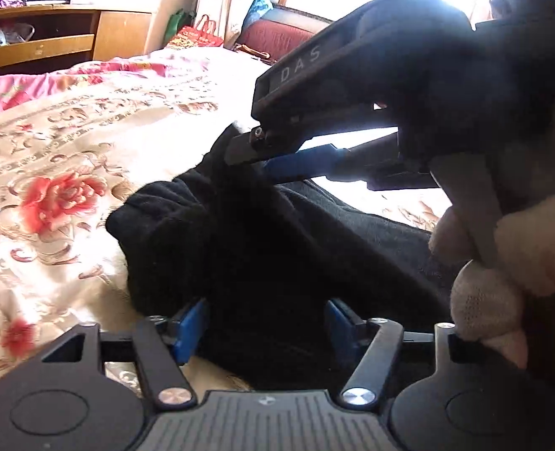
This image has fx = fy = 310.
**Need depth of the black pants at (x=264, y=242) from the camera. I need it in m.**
0.175 metres.

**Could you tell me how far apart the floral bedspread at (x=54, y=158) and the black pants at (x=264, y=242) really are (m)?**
0.265 metres.

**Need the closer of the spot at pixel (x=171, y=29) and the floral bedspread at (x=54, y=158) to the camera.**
The floral bedspread at (x=54, y=158).

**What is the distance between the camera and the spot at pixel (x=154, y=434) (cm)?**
4.6 centimetres.

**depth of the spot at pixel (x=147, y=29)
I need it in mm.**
1171 millimetres.

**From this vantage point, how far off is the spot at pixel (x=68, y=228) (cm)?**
20.2 centimetres.

